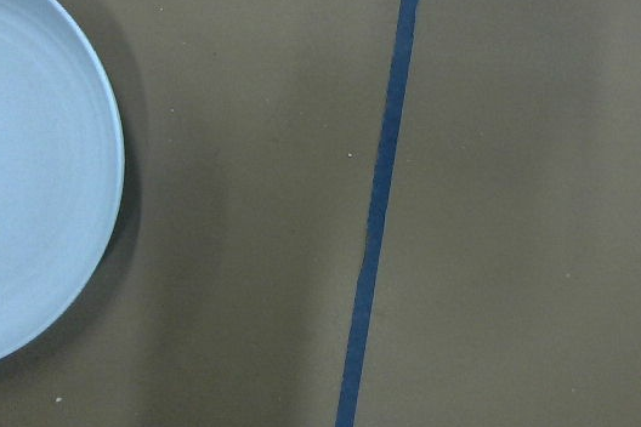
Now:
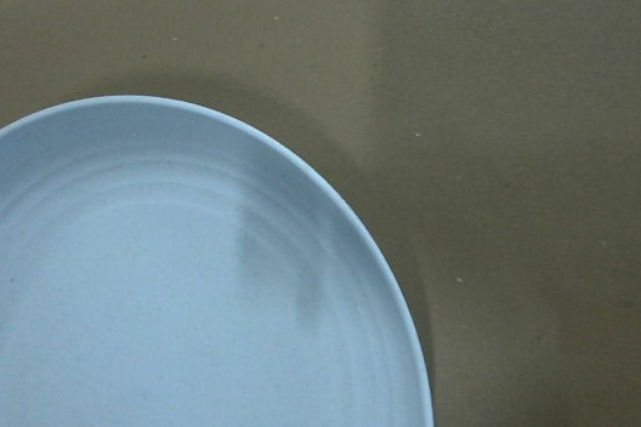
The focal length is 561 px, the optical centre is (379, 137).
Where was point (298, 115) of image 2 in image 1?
out of view
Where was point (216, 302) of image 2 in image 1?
[1, 101]
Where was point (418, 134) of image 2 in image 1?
[163, 9]
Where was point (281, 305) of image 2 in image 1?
[47, 109]
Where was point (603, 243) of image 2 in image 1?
[269, 101]
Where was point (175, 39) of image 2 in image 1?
out of view
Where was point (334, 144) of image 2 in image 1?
[103, 6]
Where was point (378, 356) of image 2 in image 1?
[105, 148]
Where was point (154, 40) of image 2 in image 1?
out of view
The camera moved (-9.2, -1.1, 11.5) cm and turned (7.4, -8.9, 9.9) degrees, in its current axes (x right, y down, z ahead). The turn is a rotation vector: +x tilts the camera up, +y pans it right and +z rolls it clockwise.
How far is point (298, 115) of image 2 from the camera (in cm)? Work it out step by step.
Same point in image 1: out of view, so can't triangulate
Depth ≈ 22.5 cm
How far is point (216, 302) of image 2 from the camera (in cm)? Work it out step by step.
Same point in image 1: (1, 101)
Lens distortion: small
Without the rotation = (1, 101) rotated by (-7.4, 8.9, -9.9) degrees = (120, 227)
Disparity in x = 120 − 216 = -96 px
Pixels from centre = 120 − 379 = -259 px
Depth = (focal length × move right − pixels from centre × move ahead) ÷ disparity = (561 × (-9.2) − (-259) × 11.5) ÷ (-96) = (-5161.2 − (-2978.5)) ÷ (-96) = -2182.7 ÷ (-96) = 22.7 cm
